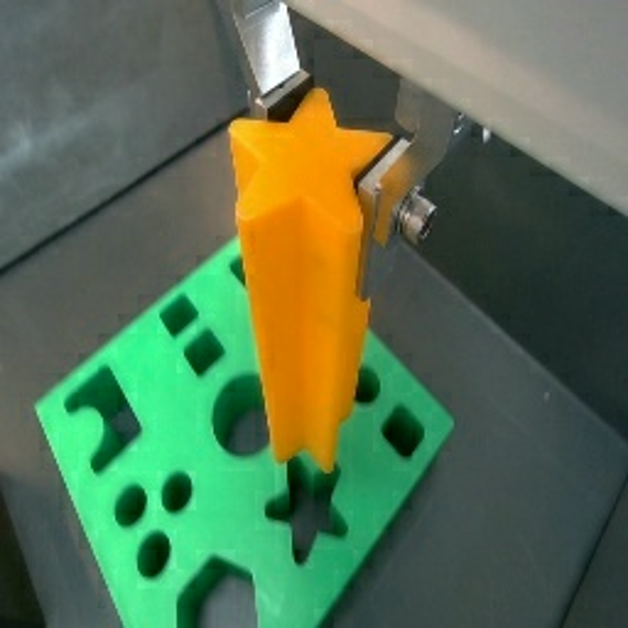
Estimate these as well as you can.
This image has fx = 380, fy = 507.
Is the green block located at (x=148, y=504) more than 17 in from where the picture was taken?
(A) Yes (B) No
B

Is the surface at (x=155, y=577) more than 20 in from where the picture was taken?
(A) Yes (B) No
B

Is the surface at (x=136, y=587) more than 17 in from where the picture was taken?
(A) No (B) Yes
A

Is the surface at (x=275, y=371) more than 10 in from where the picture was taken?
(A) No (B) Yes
A

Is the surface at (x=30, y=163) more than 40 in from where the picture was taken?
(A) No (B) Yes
A

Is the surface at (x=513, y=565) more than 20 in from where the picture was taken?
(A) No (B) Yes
A

